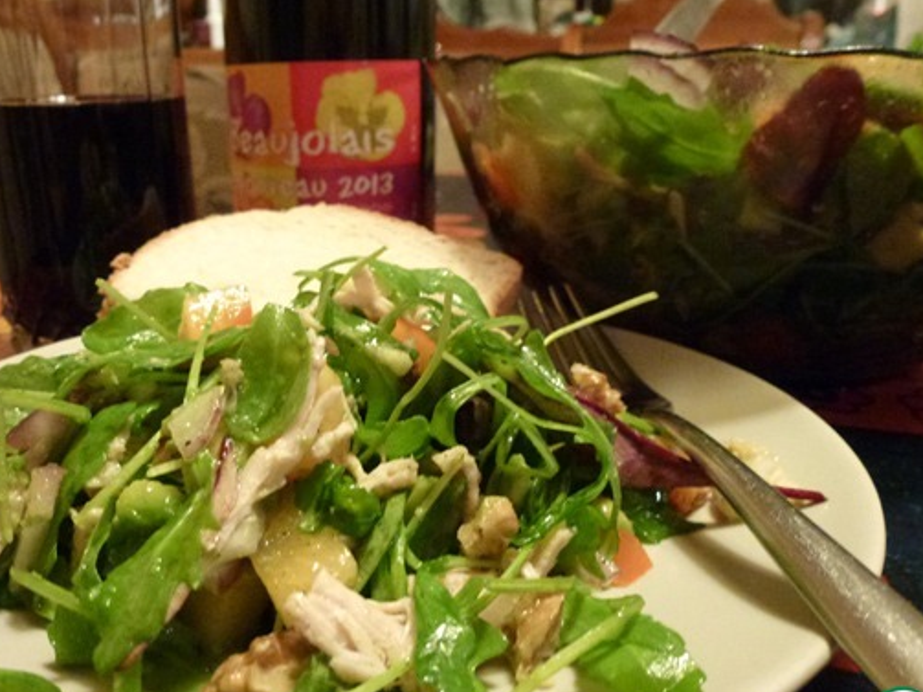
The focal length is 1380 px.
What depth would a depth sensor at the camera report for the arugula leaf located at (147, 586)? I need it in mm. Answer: 271 mm.
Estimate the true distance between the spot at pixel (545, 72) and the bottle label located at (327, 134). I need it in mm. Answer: 126 mm.
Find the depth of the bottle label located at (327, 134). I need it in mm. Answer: 490 mm.
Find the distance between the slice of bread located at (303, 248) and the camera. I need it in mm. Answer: 445 mm.
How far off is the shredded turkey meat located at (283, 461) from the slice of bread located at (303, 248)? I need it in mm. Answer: 166 mm.
